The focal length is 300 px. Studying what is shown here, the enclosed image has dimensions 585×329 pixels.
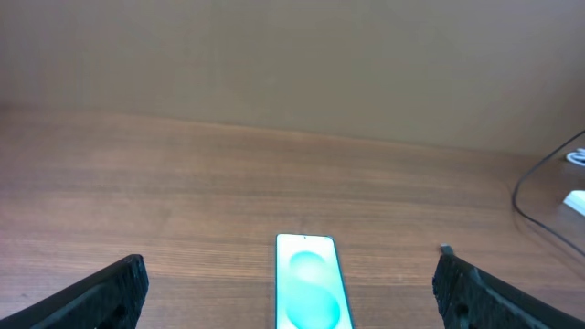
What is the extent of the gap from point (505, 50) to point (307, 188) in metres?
0.498

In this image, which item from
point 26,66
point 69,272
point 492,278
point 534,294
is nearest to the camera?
point 492,278

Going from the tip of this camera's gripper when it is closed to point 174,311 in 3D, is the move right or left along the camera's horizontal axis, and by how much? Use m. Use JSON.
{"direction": "left", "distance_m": 0.102}

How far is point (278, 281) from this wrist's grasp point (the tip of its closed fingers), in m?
0.214

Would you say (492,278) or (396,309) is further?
(396,309)

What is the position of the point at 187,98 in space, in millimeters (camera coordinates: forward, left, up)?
(575, 205, 130)

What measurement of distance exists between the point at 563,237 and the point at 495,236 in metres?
0.124

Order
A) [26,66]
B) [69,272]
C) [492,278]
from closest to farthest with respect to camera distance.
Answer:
[492,278]
[69,272]
[26,66]

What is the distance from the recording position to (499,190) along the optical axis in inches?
21.57

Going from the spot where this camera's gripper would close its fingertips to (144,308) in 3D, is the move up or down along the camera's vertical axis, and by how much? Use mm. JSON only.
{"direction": "down", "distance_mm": 90}

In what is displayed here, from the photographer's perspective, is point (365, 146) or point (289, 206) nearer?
point (289, 206)

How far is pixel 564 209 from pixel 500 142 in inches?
8.73

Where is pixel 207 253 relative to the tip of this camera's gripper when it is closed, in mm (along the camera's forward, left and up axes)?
(221, 91, -61)

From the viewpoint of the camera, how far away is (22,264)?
0.888 ft

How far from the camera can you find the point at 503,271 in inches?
14.26

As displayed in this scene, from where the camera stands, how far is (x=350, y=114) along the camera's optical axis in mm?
626

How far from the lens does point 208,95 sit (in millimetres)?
576

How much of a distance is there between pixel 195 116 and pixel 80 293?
56.3 cm

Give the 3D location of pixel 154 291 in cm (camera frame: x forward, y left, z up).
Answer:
(26.8, 12.6, -11.5)

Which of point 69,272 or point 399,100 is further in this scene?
point 399,100

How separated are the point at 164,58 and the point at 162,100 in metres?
0.081

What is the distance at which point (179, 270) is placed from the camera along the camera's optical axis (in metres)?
0.292

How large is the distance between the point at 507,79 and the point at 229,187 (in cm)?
61.5

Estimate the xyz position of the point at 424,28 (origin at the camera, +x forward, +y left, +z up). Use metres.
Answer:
(0.547, -0.245, 0.254)

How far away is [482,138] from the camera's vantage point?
27.16 inches

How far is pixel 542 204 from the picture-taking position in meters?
0.528

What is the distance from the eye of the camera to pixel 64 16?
48.5cm
